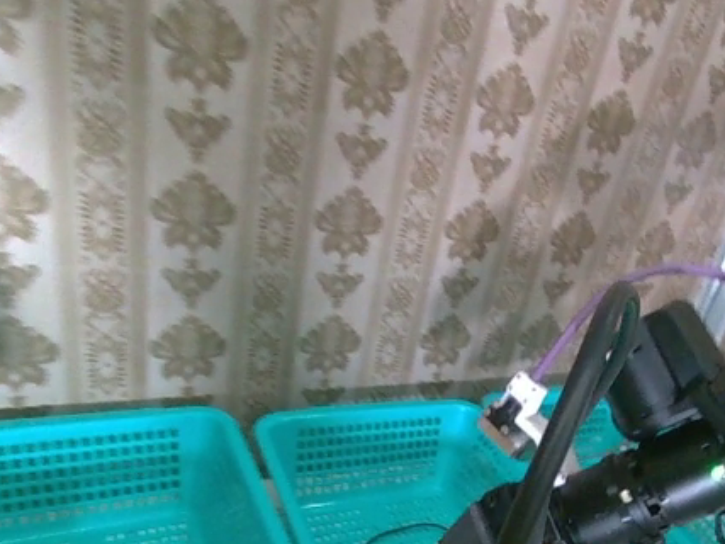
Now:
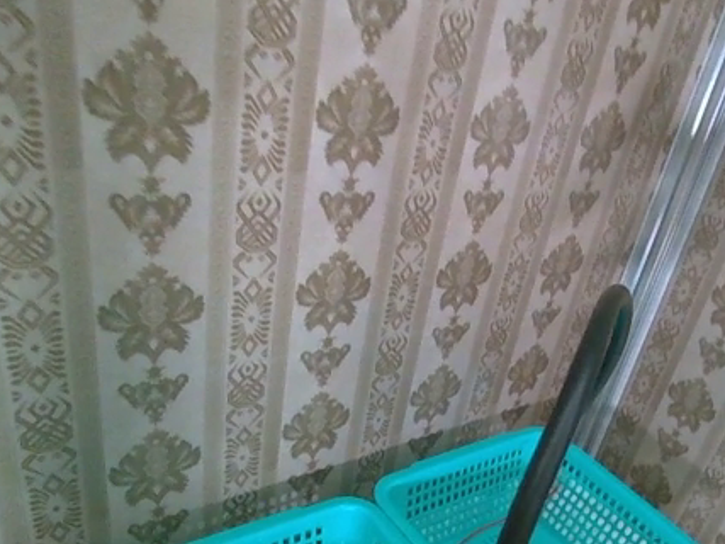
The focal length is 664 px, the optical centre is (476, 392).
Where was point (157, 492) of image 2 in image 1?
[326, 365]
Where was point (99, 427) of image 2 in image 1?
[300, 302]
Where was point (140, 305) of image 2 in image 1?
[342, 215]
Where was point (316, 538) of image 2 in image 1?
[435, 426]
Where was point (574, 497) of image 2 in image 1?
hidden
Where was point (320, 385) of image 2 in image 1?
[452, 307]
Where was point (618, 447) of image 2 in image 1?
hidden
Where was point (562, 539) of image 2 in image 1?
hidden
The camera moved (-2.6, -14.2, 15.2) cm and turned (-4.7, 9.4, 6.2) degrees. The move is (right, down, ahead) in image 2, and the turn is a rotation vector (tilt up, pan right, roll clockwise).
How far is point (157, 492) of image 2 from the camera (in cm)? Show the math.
Same point in image 1: (326, 365)
Lens distortion: small
With the camera's turn undone = (326, 365) rotated by (4.7, -9.4, -6.2) degrees = (200, 331)
Shift in y = 331 - 492 = -161 px
Pixels from centre = 331 - 392 = -61 px
Depth = (focal length * move down - pixels from centre * move ahead) / shift = (664 * (-14.2) - (-61) * 15.2) / (-161) = (-9428.8 - (-927.2)) / (-161) = -8501.6 / (-161) = 52.8 cm
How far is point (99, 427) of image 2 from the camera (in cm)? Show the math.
Same point in image 1: (300, 302)
Lens distortion: small
With the camera's turn undone = (300, 302) rotated by (4.7, -9.4, -6.2) degrees = (161, 266)
Shift in y = 266 - 427 = -161 px
Pixels from centre = 266 - 392 = -126 px
Depth = (focal length * move down - pixels from centre * move ahead) / shift = (664 * (-14.2) - (-126) * 15.2) / (-161) = (-9428.8 - (-1915.2)) / (-161) = -7513.6 / (-161) = 46.7 cm
